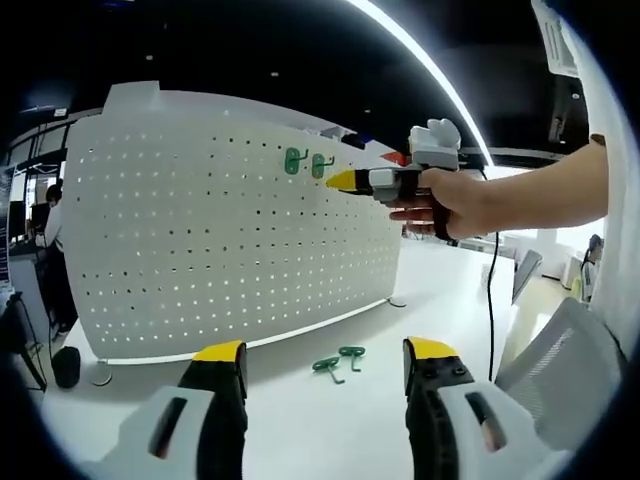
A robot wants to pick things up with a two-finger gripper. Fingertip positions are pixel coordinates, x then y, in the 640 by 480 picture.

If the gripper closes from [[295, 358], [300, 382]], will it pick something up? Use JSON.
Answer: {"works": false, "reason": "misses"}

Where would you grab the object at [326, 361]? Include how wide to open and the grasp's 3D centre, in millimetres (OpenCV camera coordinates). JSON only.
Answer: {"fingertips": [[319, 356], [327, 379]], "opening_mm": 56, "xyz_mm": [0, 192, 289]}

